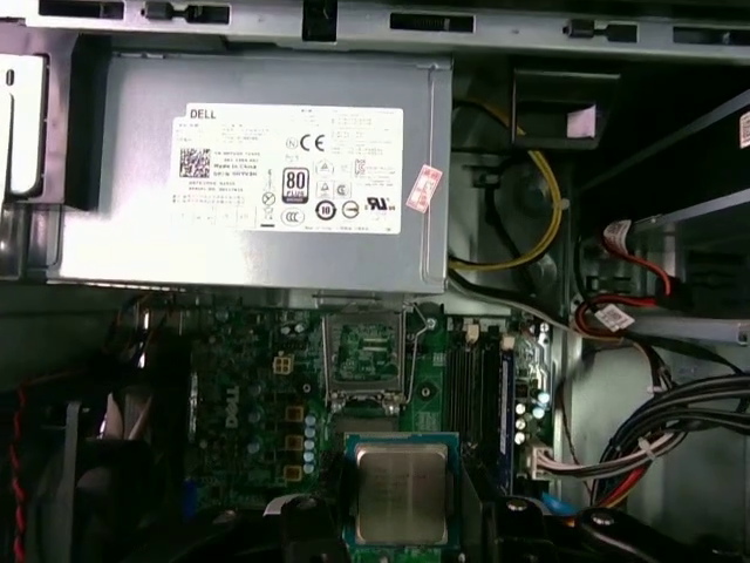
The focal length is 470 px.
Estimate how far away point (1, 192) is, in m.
0.140
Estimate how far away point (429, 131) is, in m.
0.156
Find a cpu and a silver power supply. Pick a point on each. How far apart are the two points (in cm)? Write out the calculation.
Cpu: pixel (401, 494), depth ≈ 14.9 cm
Silver power supply: pixel (259, 164), depth ≈ 15.5 cm
Offset in the image plane ≈ 11.8 cm
Depth offset = 15.5 - 14.9 = 0.6 cm
Total distance = √(offset in the image plane² + depth offset²) = √(11.8² + 0.6²) = 11.8 cm
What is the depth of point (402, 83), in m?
0.156
